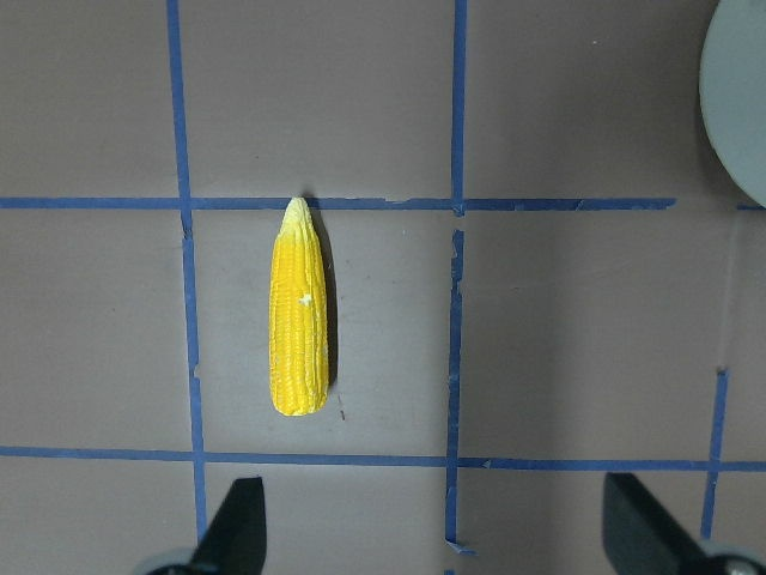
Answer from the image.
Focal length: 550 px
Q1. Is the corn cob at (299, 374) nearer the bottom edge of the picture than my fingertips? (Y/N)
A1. N

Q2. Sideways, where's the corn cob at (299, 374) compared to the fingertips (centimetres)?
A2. left: 9 cm

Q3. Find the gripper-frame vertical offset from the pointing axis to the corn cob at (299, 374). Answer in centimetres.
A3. down: 5 cm

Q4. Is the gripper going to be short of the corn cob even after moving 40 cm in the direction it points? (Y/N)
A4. N

